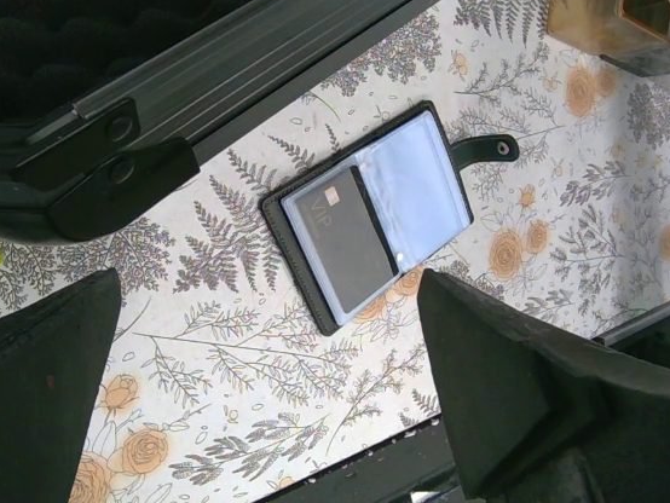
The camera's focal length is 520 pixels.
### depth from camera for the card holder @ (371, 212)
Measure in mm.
350 mm

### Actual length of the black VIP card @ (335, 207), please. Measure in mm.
85 mm

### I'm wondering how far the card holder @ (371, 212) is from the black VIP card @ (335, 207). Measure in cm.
2.9 cm

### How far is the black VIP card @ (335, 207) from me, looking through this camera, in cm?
33.7 cm

